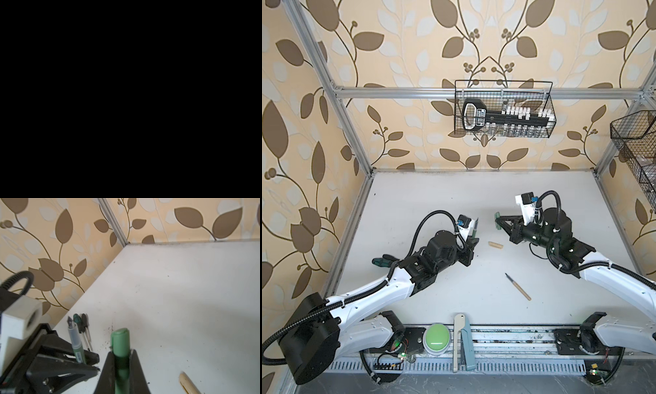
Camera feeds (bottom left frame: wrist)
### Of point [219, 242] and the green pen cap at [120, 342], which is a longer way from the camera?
point [219, 242]

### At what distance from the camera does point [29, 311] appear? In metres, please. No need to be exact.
0.11 metres

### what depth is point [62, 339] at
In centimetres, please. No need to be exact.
18 centimetres

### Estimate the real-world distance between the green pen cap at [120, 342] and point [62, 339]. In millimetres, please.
133 millimetres

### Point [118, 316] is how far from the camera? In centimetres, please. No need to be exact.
44 centimetres

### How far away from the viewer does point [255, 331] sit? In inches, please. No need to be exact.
10 inches

